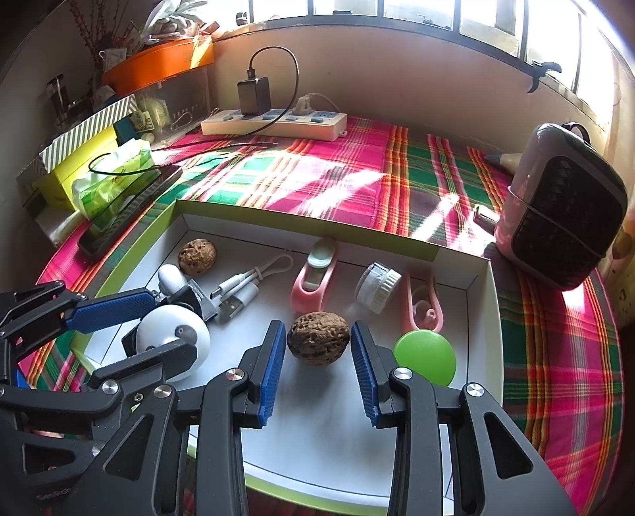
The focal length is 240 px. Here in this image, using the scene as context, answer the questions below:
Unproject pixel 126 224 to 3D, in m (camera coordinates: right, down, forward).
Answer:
(-0.208, -0.047, 0.207)

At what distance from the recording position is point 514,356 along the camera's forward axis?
0.395 feet

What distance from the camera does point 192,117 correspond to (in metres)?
0.434

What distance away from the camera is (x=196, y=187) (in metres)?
0.246

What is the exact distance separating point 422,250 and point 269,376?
0.367ft

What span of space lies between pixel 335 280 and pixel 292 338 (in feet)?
0.194

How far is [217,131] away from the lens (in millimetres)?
357

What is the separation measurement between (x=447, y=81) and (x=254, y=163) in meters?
0.375

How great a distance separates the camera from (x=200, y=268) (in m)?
0.152

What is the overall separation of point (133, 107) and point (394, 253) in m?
0.509

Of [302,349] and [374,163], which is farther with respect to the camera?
[374,163]

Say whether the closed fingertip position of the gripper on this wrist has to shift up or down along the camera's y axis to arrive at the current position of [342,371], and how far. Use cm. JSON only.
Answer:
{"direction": "down", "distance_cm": 2.2}

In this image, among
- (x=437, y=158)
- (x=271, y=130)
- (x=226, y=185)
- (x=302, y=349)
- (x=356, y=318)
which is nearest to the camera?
(x=302, y=349)

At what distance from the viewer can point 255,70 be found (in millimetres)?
396

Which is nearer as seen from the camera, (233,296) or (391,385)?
(391,385)

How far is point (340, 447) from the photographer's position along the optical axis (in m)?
0.099

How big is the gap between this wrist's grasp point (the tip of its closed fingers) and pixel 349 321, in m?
0.025

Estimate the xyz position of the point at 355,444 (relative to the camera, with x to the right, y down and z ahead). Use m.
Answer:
(0.020, 0.091, 0.100)

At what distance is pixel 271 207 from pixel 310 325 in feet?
0.441

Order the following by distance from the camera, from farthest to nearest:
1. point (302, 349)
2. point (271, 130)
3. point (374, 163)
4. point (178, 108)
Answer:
point (178, 108)
point (271, 130)
point (374, 163)
point (302, 349)

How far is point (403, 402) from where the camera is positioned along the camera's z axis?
0.068 meters

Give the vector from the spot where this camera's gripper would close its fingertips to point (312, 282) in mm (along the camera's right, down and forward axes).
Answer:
(-3, -28, 11)

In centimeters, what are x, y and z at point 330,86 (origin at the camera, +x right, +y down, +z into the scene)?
(2.9, -35.6, 38.7)

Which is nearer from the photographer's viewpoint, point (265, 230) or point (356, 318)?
point (356, 318)

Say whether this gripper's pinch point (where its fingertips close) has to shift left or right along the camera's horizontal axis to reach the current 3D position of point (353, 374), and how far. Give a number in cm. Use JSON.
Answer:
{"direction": "right", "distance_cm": 2.0}

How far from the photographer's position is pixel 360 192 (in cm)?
22.8

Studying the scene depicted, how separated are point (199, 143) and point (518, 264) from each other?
46.8 centimetres
